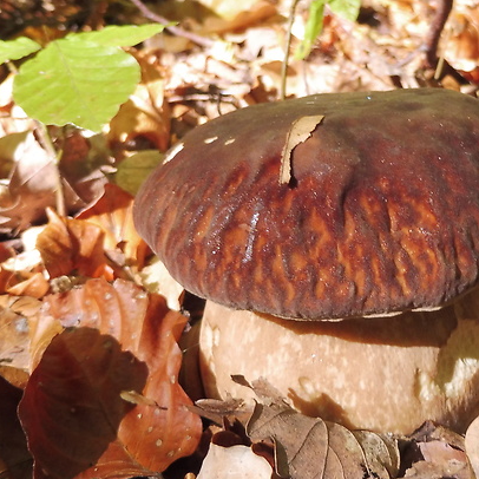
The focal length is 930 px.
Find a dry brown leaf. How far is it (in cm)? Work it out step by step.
Pixel: (150, 349)
Edges: (100, 281), (183, 455)
Size in the image = sqrt((183 - 100)**2 + (455 - 281)**2) = 193 px
True size ~ 6.2 cm
Depth = focal length * true size / size in the image = 930 * 6.2 / 193 = 29.9 cm
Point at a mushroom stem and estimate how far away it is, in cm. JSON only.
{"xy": [360, 362], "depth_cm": 28.0}
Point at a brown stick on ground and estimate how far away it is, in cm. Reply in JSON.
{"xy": [438, 30], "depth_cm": 45.1}
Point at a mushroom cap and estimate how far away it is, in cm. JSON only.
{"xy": [347, 205], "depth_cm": 25.0}
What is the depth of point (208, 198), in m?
0.258
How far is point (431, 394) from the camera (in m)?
0.285
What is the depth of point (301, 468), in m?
0.263
